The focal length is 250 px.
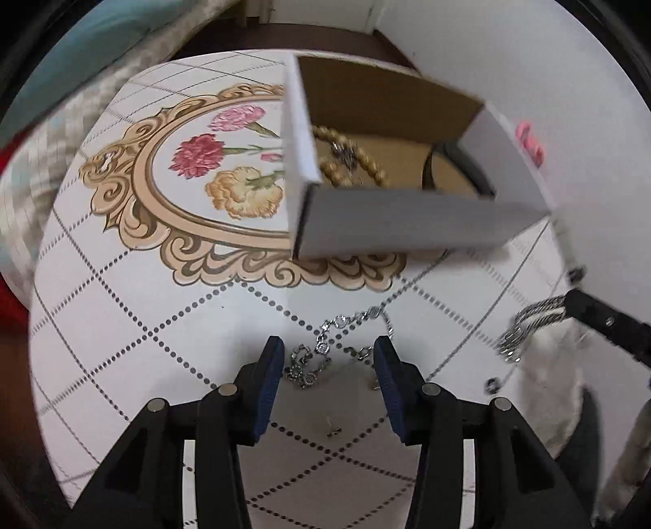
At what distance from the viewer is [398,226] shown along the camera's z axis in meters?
0.122

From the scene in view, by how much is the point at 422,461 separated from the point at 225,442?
5.4 cm

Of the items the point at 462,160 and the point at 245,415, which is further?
the point at 462,160

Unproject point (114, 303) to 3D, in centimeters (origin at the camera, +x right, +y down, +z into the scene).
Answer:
(-13.4, 1.7, 11.4)

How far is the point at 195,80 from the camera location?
18.7 centimetres

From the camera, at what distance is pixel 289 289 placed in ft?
0.462

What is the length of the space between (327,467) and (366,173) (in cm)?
19.9

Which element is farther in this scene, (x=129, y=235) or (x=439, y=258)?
(x=439, y=258)

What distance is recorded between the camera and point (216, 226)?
143mm

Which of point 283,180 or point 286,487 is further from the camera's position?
point 283,180

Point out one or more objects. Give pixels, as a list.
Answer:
- black band (468, 167)
- thick silver chain (529, 325)
- thin silver link chain (341, 321)

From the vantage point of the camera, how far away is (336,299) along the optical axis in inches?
5.69

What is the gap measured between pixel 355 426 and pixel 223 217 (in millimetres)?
149

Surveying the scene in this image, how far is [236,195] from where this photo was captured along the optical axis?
0.151 metres

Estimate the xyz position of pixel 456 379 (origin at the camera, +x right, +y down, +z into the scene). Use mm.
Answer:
(88, 70, 144)

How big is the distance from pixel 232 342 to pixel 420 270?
127 millimetres

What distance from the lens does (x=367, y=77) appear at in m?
0.137

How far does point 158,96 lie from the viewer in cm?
17.2
